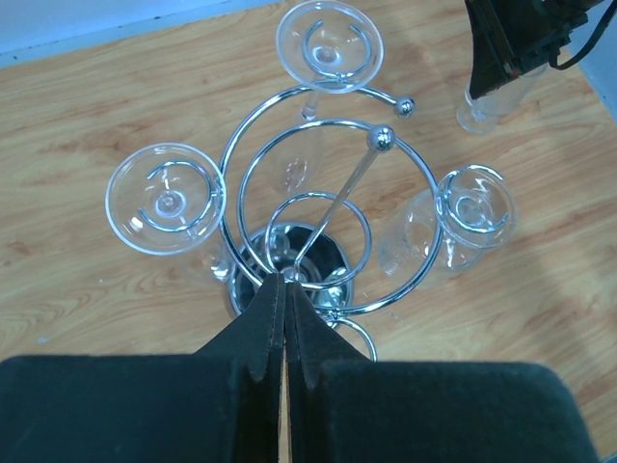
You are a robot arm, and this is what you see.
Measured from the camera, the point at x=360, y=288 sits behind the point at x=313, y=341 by 15.9 inches.
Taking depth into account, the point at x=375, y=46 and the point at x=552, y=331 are 16.8 inches apart.
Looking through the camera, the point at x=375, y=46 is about 10.7 inches away.
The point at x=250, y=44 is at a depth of 22.4 inches.
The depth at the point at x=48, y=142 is 19.0 inches.
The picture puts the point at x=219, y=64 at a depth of 21.7 inches.
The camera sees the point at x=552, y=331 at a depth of 20.3 inches.
